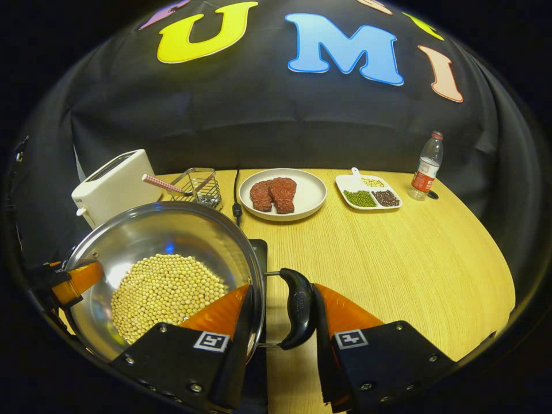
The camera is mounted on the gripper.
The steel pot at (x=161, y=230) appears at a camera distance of 218 mm.
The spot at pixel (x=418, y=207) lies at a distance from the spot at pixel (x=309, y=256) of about 346 mm.
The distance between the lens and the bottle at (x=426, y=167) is 353 mm.
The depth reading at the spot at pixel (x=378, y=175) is 531 mm.
